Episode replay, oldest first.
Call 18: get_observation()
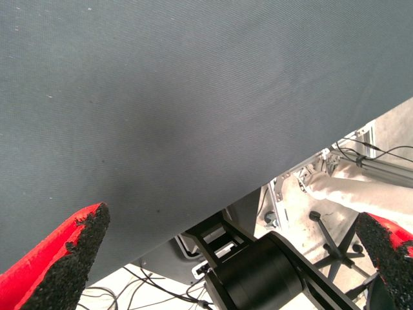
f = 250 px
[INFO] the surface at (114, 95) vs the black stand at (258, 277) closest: the surface at (114, 95)
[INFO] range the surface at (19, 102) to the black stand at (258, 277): 43.8 cm
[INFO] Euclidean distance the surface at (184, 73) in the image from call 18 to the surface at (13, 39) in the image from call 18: 9.1 cm
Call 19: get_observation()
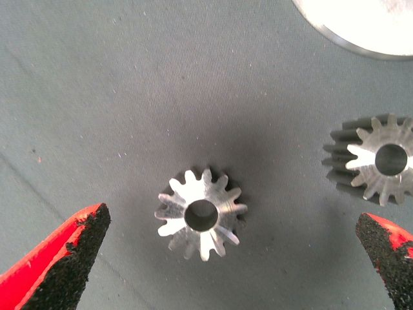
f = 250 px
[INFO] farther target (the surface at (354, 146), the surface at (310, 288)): the surface at (310, 288)
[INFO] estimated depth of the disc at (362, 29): 12.9 cm
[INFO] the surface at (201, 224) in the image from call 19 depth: 12.7 cm
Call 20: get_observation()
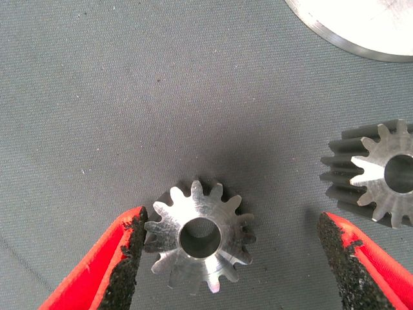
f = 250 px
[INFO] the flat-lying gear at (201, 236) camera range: 10.7 cm
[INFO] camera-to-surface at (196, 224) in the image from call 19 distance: 12.7 cm
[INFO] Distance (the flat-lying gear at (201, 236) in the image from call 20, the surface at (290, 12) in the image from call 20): 11.1 cm
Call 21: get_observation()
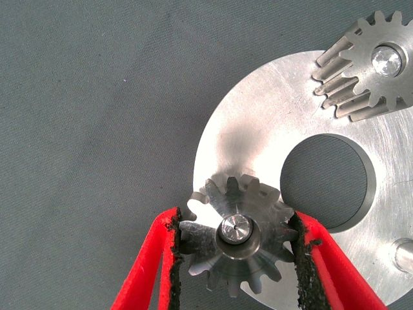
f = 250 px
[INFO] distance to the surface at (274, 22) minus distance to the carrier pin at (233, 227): 4.9 cm
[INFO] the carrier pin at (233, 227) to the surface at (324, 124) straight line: 7.5 cm
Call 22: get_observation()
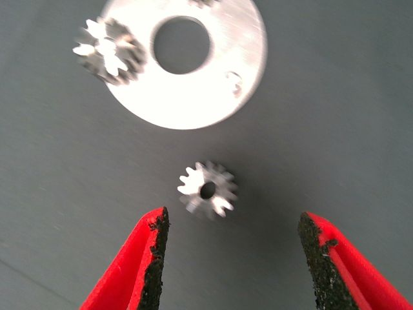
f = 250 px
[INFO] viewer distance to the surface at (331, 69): 21.4 cm
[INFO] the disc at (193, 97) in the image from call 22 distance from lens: 20.4 cm
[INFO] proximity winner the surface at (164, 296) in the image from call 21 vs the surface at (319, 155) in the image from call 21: the surface at (164, 296) in the image from call 21
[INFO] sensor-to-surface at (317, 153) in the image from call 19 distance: 13.6 cm
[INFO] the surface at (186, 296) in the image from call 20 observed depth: 11.3 cm
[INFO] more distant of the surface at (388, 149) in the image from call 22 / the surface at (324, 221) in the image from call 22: the surface at (388, 149) in the image from call 22
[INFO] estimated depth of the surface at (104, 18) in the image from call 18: 13.9 cm
